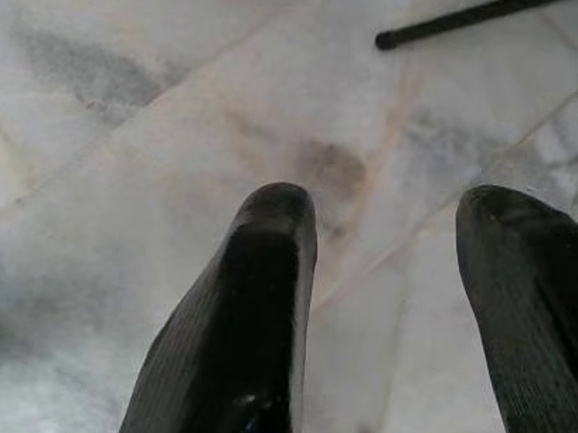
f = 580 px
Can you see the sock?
Nope
